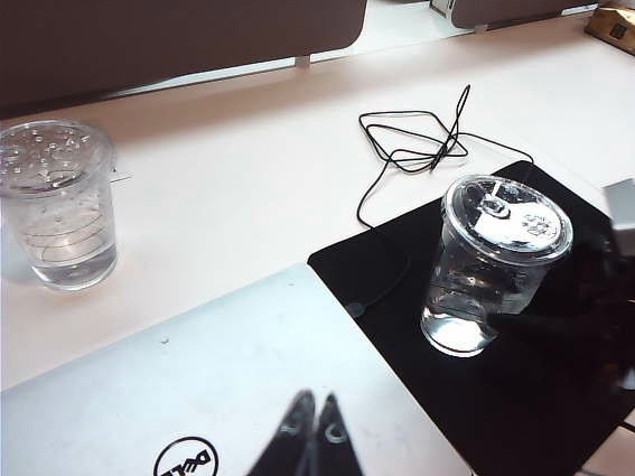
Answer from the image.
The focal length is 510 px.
How far off is the laptop from the hand's fingertips?
(A) 32.8 centimetres
(B) 18.4 centimetres
Answer:
A
How much lateral travel brings the tool tip in line with the coffee cup?
(A) 9.4 centimetres to the right
(B) 9.4 centimetres to the left
Answer:
A
How far forward, along the gripper's axis, is the coffee cup from the tips of the jaws?
(A) 47.8 centimetres
(B) 22.2 centimetres
(C) 32.6 centimetres
Answer:
B
